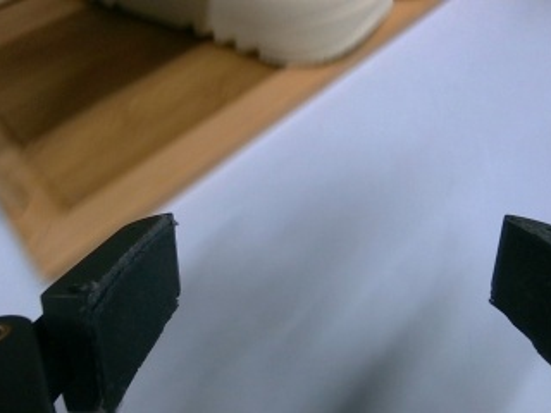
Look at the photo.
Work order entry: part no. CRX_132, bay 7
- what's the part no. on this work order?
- Part no. CRX_132
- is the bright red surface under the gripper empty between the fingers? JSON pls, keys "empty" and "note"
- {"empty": true, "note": "the surface is white or pale bluish, not red"}
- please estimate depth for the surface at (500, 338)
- 13.3 cm.
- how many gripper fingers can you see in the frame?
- Two gripper fingers are visible.
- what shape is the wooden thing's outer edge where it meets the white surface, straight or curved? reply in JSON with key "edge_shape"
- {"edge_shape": "straight"}
